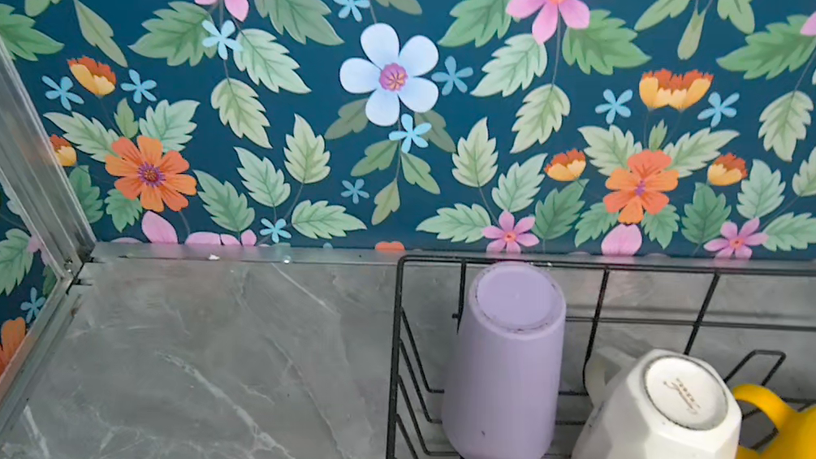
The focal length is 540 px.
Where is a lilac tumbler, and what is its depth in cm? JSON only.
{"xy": [502, 378], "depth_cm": 33.9}
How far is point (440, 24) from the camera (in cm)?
45.3
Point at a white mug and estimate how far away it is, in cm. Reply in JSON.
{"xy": [659, 436], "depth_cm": 29.8}
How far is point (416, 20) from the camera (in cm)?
45.2
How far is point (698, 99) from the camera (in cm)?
49.1
